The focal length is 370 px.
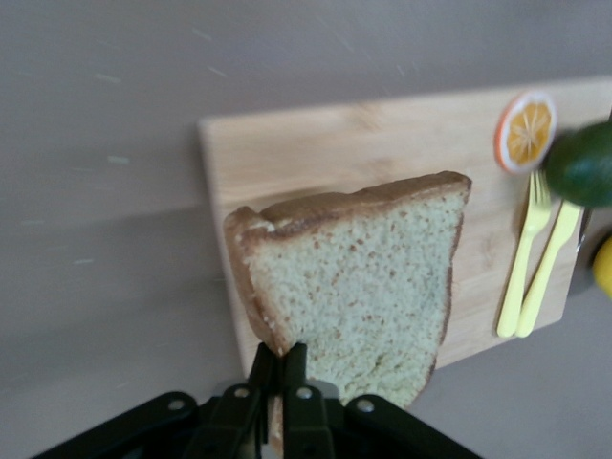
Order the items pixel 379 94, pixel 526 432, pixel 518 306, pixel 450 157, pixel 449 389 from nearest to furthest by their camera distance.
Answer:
pixel 379 94 < pixel 450 157 < pixel 518 306 < pixel 449 389 < pixel 526 432

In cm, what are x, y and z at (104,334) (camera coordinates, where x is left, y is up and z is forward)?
(12.8, -6.5, 23.0)

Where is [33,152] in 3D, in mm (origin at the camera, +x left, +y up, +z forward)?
(139, 40, 186)

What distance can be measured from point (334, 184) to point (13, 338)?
0.690ft

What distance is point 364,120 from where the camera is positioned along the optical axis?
231 mm

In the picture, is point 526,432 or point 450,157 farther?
point 526,432

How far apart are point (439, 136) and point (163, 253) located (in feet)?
0.651

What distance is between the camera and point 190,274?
23.7cm

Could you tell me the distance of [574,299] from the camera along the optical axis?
1.318ft

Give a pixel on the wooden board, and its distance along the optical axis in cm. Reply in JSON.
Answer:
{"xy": [324, 143], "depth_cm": 22.7}

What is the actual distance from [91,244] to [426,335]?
7.65 inches

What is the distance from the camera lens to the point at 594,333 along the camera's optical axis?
44.0 centimetres

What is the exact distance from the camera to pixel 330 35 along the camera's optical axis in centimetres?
21.9

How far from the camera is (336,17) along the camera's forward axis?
0.711 feet

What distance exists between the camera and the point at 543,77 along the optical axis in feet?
0.937

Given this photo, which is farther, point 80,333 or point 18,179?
point 80,333

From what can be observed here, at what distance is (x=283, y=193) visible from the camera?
0.228 m

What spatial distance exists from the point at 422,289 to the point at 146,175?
163 mm
